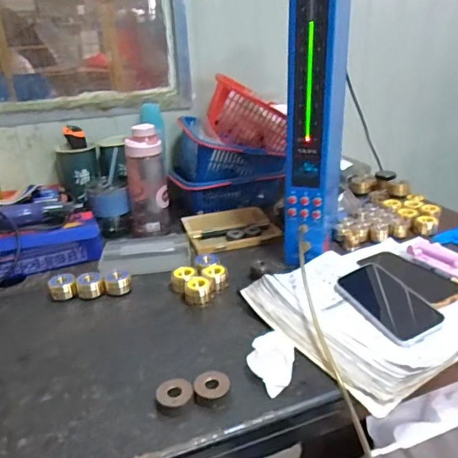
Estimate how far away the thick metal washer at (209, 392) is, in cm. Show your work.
Opposite edges: (211, 370), (211, 410)
Physical size: about 4.4 cm
Size in pixels = 410 - 370 = 40 px
Focal length: about 450 px
Distance from the camera = focal length * physical size / size in pixels = 450 * 4.4 / 40 = 49.5 cm
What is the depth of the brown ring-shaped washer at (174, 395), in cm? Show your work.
Opposite edges: (155, 395), (193, 395)
Physical size: about 4.2 cm
Size in pixels = 193 - 155 = 38 px
Distance from the camera = focal length * physical size / size in pixels = 450 * 4.2 / 38 = 49.7 cm
